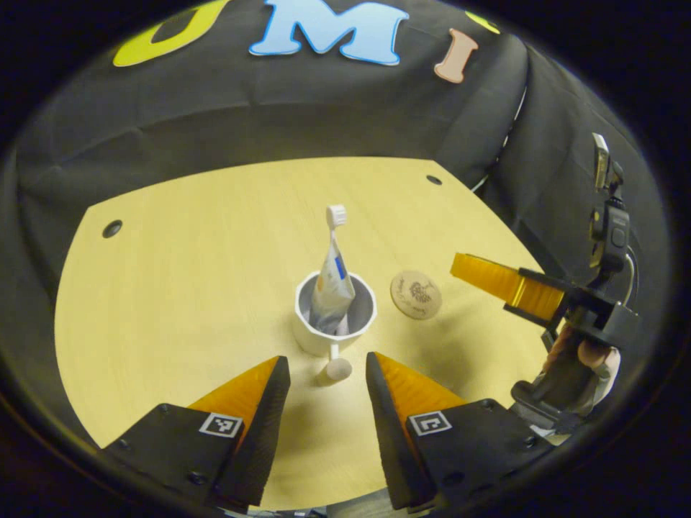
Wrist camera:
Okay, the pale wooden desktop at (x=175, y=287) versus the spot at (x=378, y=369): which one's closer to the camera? The spot at (x=378, y=369).
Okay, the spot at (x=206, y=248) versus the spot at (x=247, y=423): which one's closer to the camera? The spot at (x=247, y=423).
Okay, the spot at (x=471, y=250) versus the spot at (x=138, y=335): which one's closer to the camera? The spot at (x=138, y=335).
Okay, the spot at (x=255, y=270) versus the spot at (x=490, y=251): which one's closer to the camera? The spot at (x=255, y=270).
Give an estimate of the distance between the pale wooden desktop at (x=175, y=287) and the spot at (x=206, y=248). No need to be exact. 4 inches.
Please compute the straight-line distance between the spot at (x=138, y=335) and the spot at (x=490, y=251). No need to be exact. 28 inches.
